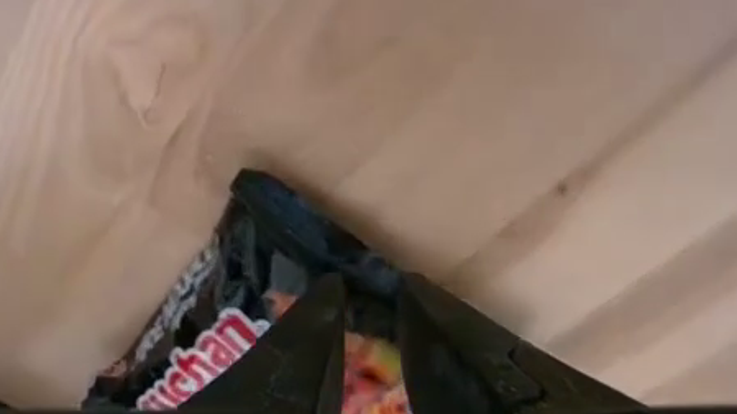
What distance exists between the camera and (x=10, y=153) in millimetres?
150

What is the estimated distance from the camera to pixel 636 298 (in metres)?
0.179

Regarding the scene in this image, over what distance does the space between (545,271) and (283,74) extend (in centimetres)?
10.2

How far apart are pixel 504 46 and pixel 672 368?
135 millimetres

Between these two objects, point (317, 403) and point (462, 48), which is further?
point (462, 48)

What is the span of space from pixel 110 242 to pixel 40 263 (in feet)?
0.095

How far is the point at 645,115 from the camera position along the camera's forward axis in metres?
0.146

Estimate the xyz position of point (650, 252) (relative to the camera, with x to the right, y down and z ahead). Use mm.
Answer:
(86, 14, 169)

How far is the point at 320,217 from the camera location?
151 mm

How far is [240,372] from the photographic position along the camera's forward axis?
63 millimetres

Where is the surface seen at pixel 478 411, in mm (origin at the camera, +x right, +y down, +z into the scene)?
(13, 25, 66)

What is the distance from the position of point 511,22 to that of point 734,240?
99 mm

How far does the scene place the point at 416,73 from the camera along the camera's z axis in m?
0.139

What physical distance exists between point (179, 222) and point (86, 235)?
0.033 m

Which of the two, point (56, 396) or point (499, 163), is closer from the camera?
point (499, 163)

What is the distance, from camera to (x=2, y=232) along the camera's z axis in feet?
0.539

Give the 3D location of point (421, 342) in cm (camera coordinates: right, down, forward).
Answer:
(0.8, 2.2, 8.7)

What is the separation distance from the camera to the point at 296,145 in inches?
5.88

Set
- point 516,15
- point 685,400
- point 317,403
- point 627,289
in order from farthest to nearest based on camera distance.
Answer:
point 685,400 → point 627,289 → point 516,15 → point 317,403

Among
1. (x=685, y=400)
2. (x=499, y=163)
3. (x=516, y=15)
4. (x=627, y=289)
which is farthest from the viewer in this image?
(x=685, y=400)

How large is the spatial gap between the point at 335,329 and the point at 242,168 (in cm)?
8.5

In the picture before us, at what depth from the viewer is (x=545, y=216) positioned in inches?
6.38
